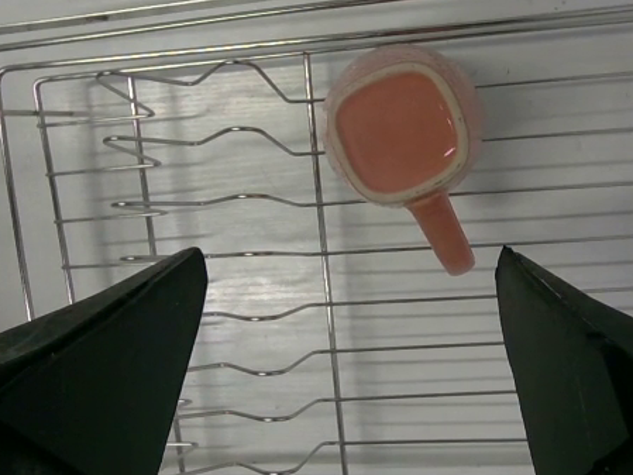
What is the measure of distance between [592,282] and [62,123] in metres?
0.354

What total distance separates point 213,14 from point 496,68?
0.177 metres

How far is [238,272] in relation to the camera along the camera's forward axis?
14.66 inches

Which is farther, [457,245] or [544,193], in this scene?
[544,193]

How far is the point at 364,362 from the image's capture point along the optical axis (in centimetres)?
36.8

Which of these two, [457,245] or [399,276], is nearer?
[457,245]

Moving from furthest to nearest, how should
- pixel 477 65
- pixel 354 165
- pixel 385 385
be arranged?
pixel 385 385 > pixel 477 65 > pixel 354 165

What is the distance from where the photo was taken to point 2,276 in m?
0.410

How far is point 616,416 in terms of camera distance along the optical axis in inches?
2.91

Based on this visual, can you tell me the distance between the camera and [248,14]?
33.2cm

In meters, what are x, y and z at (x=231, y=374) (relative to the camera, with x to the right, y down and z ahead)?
(-0.056, 0.092, 0.389)

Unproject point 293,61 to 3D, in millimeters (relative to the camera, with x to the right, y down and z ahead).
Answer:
(-14, -108, 336)

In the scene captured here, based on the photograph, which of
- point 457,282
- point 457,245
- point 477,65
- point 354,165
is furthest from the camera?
point 457,282

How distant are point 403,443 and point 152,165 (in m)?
0.246

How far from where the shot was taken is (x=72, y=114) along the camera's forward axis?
14.68 inches

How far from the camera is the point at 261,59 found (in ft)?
1.113

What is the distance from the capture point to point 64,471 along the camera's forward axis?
0.294 ft

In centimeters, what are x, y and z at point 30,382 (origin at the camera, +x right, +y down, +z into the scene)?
(-3.9, 1.9, 8.0)

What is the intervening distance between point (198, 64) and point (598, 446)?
0.322 meters

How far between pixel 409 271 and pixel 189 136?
0.540ft

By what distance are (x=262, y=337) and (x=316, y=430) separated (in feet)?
0.240

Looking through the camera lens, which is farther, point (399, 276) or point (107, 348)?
point (399, 276)

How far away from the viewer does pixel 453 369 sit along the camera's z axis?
35.6 centimetres
